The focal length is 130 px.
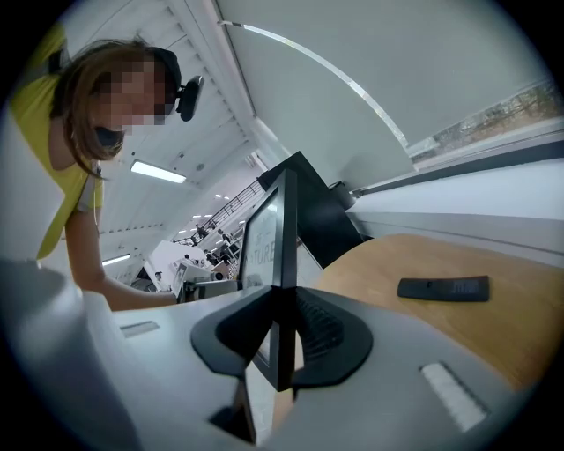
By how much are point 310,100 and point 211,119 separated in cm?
209.6

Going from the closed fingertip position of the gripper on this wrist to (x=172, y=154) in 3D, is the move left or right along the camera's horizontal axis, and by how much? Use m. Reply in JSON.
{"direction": "left", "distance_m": 2.083}

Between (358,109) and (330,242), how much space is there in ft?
2.86

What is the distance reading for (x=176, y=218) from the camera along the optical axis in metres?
3.71

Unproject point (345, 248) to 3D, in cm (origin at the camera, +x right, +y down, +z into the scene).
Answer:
(46.9, 20.8, 95.6)

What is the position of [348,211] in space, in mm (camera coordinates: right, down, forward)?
(600, -92, 1178)

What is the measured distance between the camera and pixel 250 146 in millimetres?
3266

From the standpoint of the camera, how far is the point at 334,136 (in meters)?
0.91

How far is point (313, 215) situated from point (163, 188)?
3423 millimetres

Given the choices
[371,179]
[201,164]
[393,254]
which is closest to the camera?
[393,254]

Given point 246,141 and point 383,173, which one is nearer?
point 383,173

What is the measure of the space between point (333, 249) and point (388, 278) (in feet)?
2.27

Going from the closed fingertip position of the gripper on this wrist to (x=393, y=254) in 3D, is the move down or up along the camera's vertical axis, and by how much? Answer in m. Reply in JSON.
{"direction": "down", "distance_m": 0.040}

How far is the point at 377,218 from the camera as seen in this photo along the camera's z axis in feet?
2.60

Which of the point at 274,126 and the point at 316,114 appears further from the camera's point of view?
the point at 274,126

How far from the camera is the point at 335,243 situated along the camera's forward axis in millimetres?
948

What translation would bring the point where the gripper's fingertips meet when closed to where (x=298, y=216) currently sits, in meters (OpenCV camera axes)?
(0.104, -0.091, 0.823)

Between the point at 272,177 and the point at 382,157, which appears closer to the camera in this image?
the point at 382,157

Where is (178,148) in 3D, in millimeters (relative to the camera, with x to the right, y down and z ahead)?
(-1959, -1356, 1898)

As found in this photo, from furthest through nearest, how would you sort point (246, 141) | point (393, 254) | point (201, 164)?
point (246, 141)
point (201, 164)
point (393, 254)

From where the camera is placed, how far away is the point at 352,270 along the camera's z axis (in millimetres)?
394

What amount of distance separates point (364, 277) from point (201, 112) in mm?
2834

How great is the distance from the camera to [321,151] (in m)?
1.24

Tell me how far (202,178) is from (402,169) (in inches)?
160.73

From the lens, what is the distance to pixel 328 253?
3.106ft

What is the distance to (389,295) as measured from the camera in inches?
9.06

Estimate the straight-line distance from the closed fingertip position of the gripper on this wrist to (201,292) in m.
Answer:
0.14
